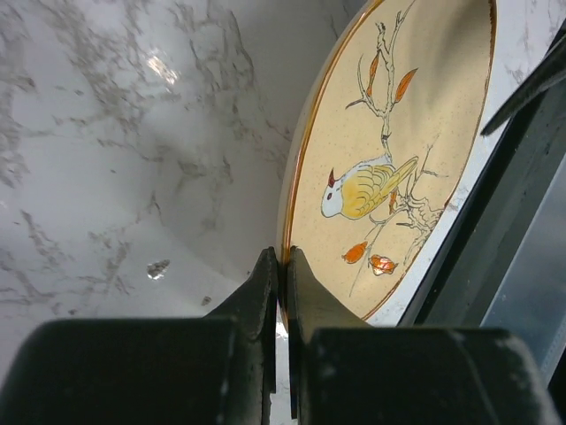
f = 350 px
Can you tell me whether the surface at (516, 62) or the surface at (76, 281) is closer to the camera?

the surface at (76, 281)

Report the depth value at the surface at (97, 137). Report lengths in cm.

13.6 cm

Could you figure out which of the surface at (89, 81) and the surface at (284, 101) is farther away?

the surface at (284, 101)

What is the distance between the camera and the surface at (263, 189), in cm?

18.8 cm

What's the straight distance from the surface at (99, 151) over to the surface at (263, 189), in cm?

8.1 cm

